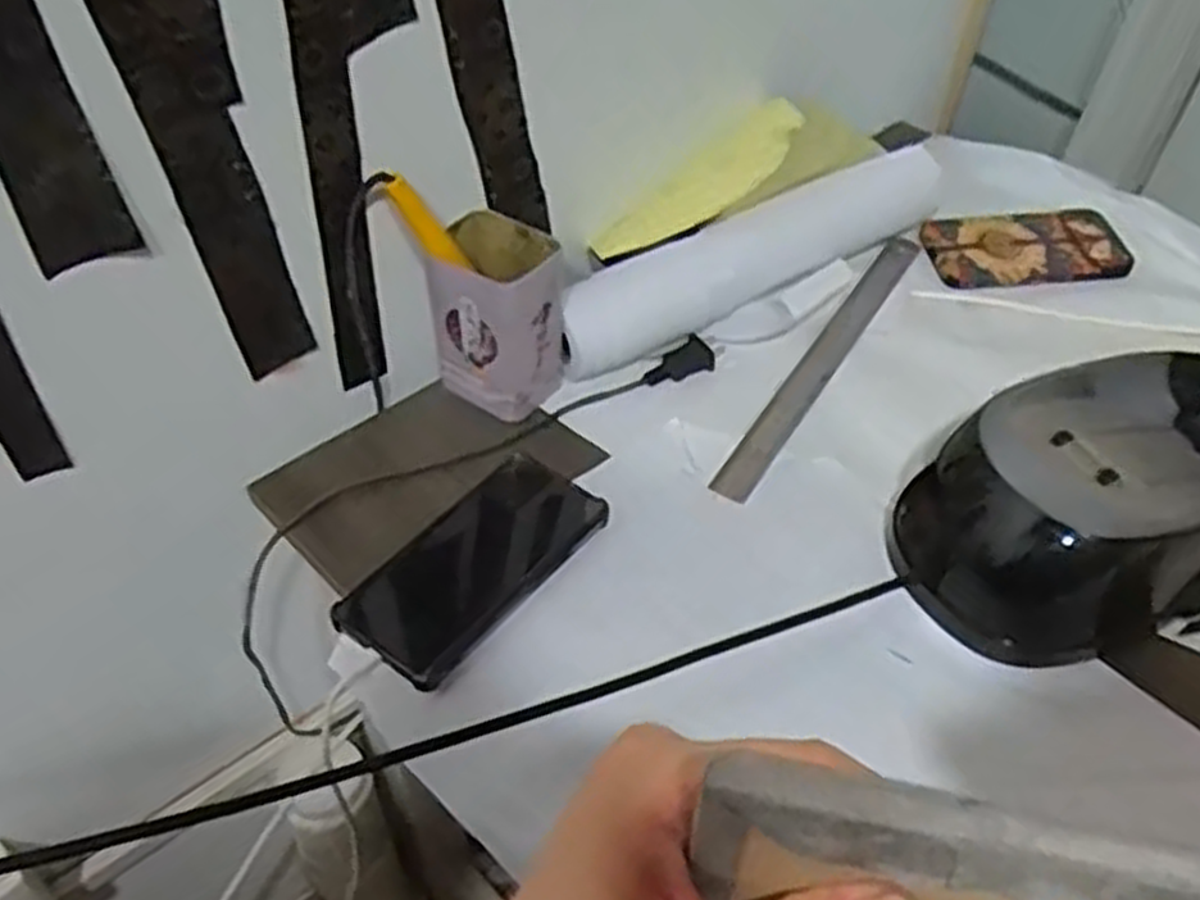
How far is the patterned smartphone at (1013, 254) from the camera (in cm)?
84.2
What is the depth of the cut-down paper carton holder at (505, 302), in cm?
67.7
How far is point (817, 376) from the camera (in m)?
0.76
